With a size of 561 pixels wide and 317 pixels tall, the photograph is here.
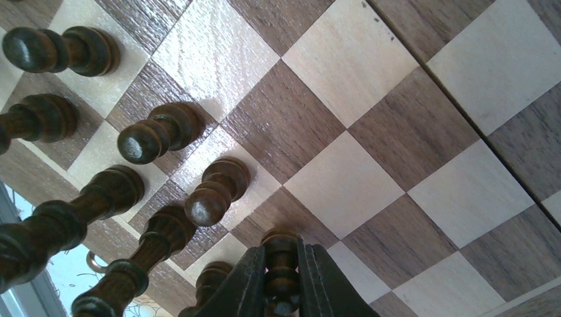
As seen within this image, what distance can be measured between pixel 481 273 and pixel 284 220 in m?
0.075

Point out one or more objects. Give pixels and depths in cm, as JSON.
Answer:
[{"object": "dark pawn", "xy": [282, 241], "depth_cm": 9.6}]

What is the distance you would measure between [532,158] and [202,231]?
4.61 inches

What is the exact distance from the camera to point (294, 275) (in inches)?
3.33

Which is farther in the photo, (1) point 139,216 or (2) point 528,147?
(1) point 139,216

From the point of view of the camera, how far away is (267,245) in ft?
0.314

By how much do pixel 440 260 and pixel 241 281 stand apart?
0.078m

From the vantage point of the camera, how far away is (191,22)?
87 millimetres

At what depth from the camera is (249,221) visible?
0.108m

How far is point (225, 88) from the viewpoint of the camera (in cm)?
9.3

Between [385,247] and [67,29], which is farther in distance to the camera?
[385,247]

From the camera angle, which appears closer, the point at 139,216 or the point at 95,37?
the point at 95,37

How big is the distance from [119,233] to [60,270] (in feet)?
0.266

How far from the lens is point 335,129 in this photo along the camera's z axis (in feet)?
0.305

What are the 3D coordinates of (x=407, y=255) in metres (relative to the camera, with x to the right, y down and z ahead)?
(0.047, 0.035, 0.105)

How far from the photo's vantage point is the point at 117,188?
98 mm

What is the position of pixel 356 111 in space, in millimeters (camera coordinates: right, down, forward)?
(24, -16, 90)

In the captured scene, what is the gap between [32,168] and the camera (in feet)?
0.368
